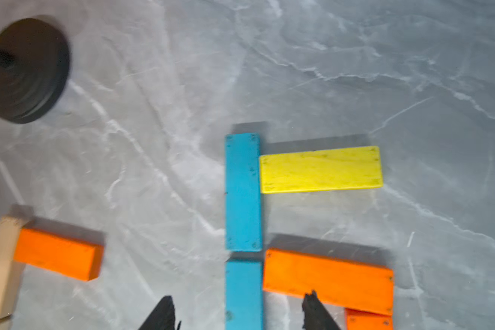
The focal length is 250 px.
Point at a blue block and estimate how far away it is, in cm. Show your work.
Position in the image: (244, 272)
Endpoints: (225, 328), (263, 328)
Apparent size = 263 - 225 = 38 px
Real size ≈ 2.9 cm
Distance = focal length · real size / apparent size = 250 · 2.9 / 38 = 19.1 cm
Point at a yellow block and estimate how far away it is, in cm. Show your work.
Position in the image: (343, 169)
Endpoints: (260, 173), (380, 166)
Apparent size = √((380 - 260)² + (173 - 166)²) = 120 px
Real size ≈ 9.0 cm
Distance = focal length · real size / apparent size = 250 · 9.0 / 120 = 18.8 cm
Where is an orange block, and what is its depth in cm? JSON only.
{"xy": [354, 285], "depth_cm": 18.1}
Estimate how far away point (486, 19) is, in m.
0.200
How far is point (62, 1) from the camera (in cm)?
30.6
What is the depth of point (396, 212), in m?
0.194
